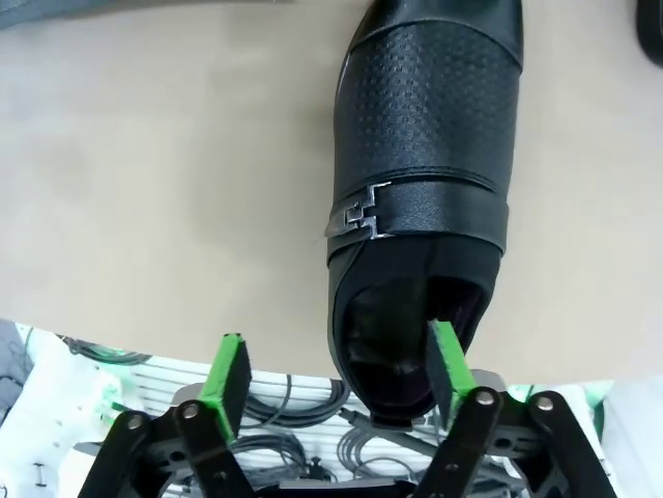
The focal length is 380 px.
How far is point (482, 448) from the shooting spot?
7.4 centimetres

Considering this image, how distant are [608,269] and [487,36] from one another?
22.0 cm

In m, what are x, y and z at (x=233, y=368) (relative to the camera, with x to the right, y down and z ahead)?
(-0.033, 0.036, 0.118)

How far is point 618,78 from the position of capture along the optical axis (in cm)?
17.6

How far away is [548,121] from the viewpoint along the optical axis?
0.197m

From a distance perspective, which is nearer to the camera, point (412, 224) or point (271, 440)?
point (412, 224)

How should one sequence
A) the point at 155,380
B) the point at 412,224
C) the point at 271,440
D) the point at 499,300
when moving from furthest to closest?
the point at 271,440
the point at 155,380
the point at 499,300
the point at 412,224

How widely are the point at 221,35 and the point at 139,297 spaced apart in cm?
20.2

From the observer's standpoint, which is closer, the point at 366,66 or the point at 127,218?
the point at 366,66

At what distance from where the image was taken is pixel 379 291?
16.5cm

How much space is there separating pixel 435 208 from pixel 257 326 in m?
0.185

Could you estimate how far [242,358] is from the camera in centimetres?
12.8

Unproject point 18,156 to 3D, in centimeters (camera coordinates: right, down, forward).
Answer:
(-24.4, -8.0, 20.8)

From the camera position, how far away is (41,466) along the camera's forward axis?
0.323 meters

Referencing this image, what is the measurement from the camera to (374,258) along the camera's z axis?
5.99 inches

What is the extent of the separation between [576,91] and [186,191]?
0.259 meters

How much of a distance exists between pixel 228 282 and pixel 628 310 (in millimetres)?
353

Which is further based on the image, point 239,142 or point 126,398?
point 126,398

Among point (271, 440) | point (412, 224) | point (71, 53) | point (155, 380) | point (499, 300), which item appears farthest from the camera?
point (271, 440)

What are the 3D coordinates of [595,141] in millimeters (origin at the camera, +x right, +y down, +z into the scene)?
(177, -79, 200)

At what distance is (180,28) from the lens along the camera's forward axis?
0.174 metres

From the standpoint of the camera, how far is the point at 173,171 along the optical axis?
0.219 meters

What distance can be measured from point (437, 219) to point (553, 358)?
0.826 ft
